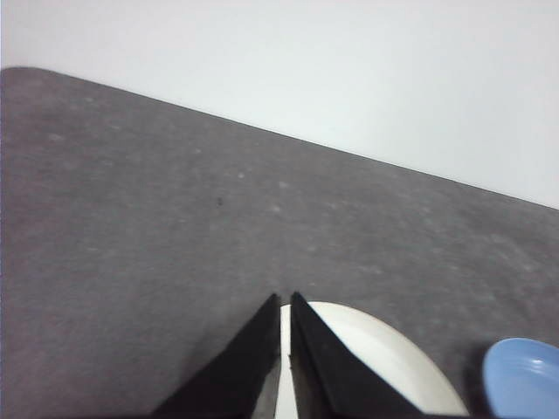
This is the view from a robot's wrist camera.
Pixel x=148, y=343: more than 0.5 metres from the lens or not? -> No
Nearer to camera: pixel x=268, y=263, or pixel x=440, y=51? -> Pixel x=268, y=263
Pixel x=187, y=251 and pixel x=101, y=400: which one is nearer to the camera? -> Pixel x=101, y=400
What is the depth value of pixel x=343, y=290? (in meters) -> 0.435 metres
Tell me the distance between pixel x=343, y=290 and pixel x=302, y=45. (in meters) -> 0.419 metres
